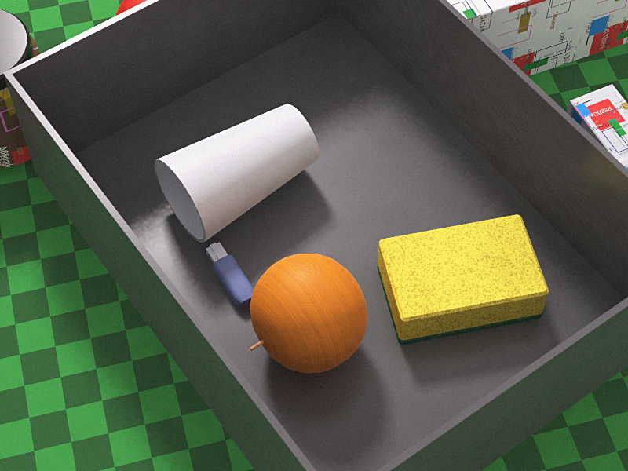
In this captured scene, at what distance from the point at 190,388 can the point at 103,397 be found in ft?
0.202

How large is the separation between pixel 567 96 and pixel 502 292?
22.8cm

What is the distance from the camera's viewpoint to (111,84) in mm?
953

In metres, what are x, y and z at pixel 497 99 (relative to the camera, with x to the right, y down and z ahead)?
(0.136, -0.101, 0.919)

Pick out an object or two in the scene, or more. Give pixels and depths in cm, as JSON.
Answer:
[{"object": "plug", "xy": [230, 275], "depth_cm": 90.9}]

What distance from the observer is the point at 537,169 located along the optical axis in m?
0.921

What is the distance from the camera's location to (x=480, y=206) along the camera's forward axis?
3.138 ft

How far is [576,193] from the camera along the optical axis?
89.2 cm

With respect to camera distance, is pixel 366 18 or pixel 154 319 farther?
pixel 366 18

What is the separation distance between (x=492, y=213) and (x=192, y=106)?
26.0 cm

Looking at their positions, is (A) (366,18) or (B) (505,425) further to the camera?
(A) (366,18)

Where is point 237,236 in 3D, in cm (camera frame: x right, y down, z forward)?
(-5.8, 0.1, 94.3)

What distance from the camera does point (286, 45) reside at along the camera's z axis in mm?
1049

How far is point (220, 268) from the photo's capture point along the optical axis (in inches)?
35.92

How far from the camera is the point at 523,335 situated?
0.894 metres

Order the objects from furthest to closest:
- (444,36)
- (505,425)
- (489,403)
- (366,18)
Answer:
1. (366,18)
2. (444,36)
3. (505,425)
4. (489,403)

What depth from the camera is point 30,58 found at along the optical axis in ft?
3.029

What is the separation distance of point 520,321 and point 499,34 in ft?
0.759
